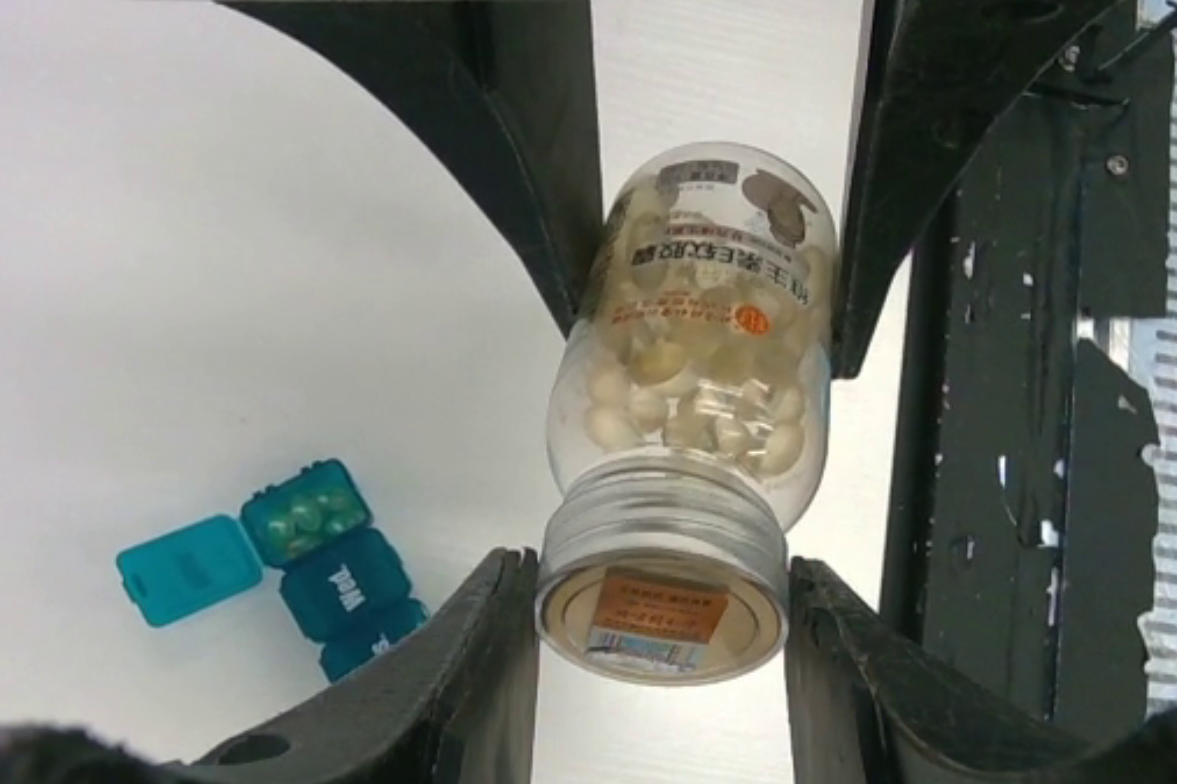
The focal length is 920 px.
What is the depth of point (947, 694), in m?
0.089
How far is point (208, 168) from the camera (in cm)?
35.2
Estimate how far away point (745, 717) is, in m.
0.358
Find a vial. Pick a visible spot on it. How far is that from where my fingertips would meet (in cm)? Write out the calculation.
Where the fingertips would meet: at (663, 577), depth ~ 14.9 cm
Vial: at (694, 378), depth ~ 14.9 cm
Ahead = object depth - fingertip depth = 14.9 - 14.9 = 0.0 cm
Right of the fingertips ~ 0.5 cm
Down from the fingertips ~ -3.2 cm
Total distance = sqrt(ahead**2 + right**2 + down**2) = sqrt(0.0**2 + 0.5**2 + (-3.2)**2) = 3.2 cm
